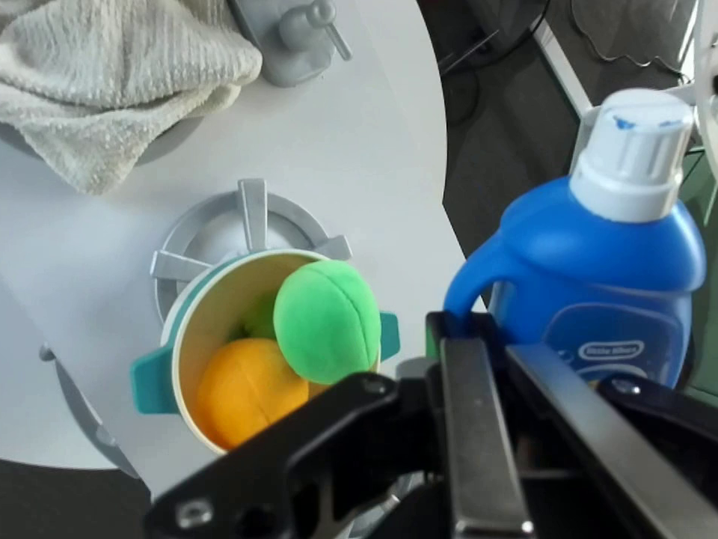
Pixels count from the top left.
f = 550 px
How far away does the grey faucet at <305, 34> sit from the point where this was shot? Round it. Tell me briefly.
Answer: I'd say 0.35 m.
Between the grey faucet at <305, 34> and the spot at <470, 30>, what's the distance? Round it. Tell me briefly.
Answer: Close to 1.70 m.
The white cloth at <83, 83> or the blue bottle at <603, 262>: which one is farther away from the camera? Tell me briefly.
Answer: It would be the white cloth.
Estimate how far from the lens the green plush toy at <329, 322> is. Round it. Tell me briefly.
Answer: Depth: 0.28 m.
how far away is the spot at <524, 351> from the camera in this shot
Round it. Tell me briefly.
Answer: Close to 0.14 m.
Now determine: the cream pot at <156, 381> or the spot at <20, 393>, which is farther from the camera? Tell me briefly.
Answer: The spot at <20, 393>, I'd say.
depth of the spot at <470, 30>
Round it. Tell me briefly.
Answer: Close to 1.87 m.
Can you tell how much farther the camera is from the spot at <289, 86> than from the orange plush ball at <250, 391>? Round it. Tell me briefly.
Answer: Something like 0.09 m.
